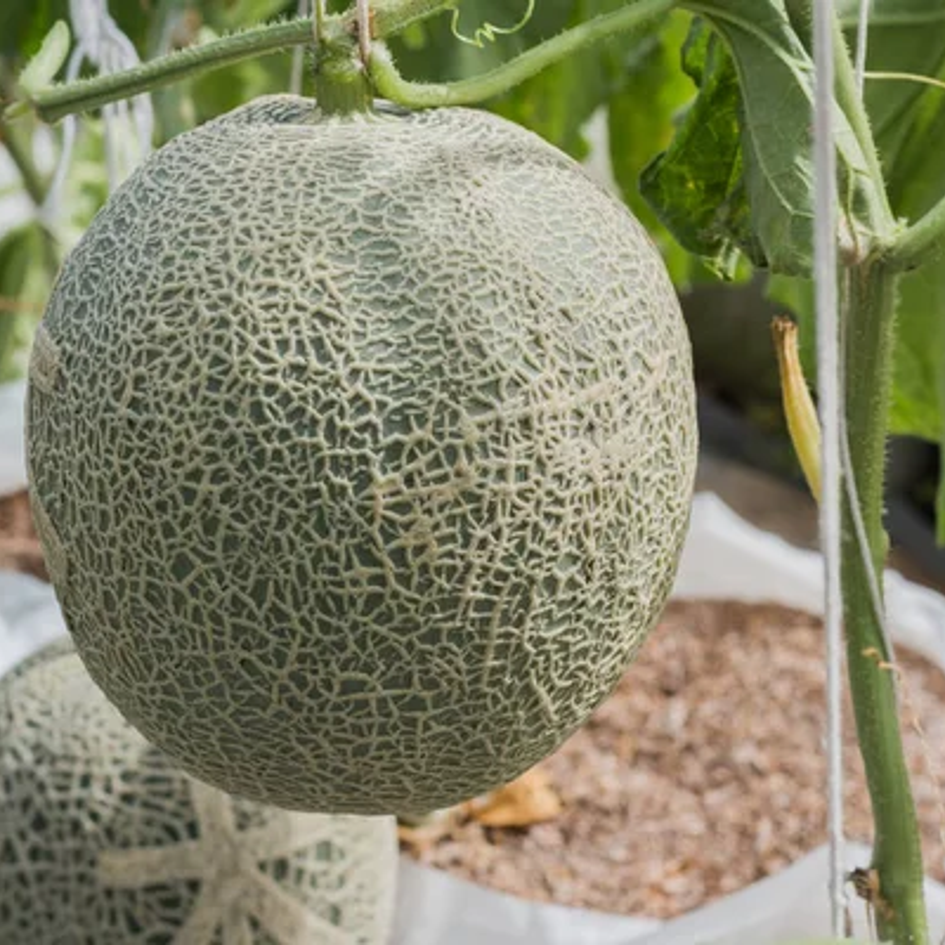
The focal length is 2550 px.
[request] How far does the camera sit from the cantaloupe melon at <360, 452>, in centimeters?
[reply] About 54 centimeters.
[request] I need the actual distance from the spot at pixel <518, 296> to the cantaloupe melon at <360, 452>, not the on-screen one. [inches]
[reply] About 2 inches.
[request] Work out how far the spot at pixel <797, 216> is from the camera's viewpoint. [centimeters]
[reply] About 58 centimeters.
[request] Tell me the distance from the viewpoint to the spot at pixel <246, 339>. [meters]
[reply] About 0.54 meters.
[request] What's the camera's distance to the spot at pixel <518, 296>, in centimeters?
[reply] About 55 centimeters.
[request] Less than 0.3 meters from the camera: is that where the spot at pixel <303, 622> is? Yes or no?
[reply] No.
